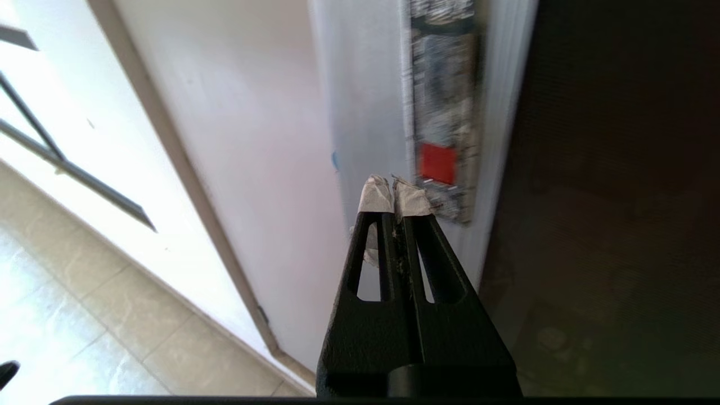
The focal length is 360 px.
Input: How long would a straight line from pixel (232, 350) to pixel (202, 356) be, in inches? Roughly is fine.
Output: Looks like 5 inches.
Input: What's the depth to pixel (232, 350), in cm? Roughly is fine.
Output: Pixel (232, 350) sits about 159 centimetres away.
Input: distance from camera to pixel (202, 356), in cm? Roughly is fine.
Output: Roughly 160 centimetres from the viewpoint.
